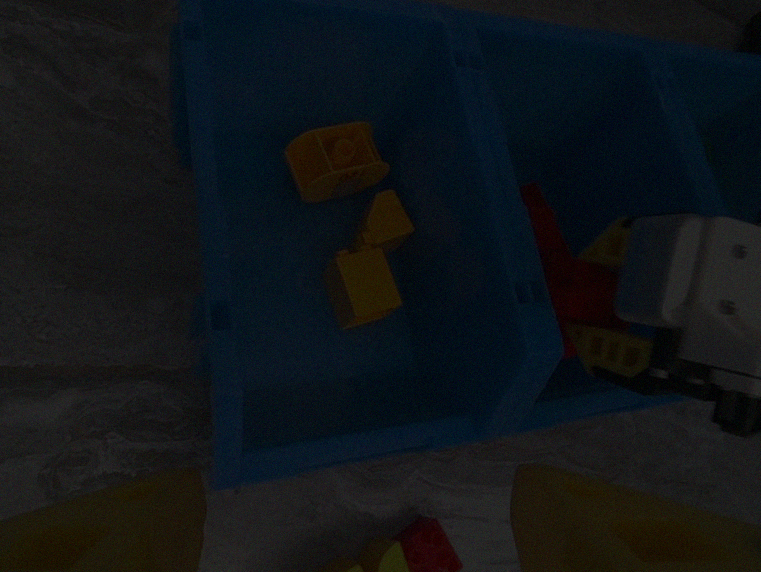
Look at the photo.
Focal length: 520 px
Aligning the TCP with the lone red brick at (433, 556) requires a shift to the right.
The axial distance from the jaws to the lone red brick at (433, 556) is 0.132 meters.
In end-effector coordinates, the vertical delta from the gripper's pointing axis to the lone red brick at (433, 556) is 0.185 meters down.
